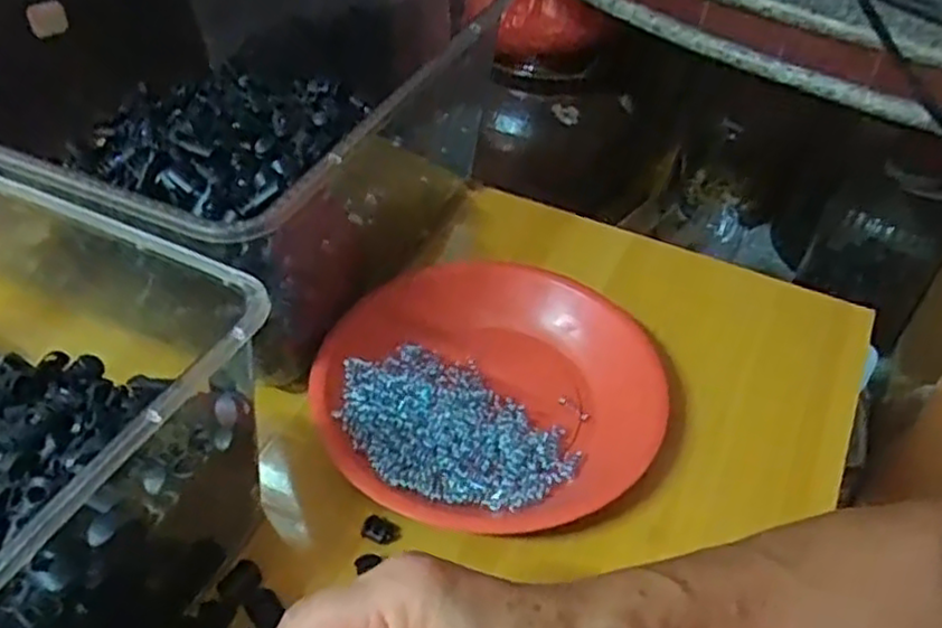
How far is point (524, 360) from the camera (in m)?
0.428
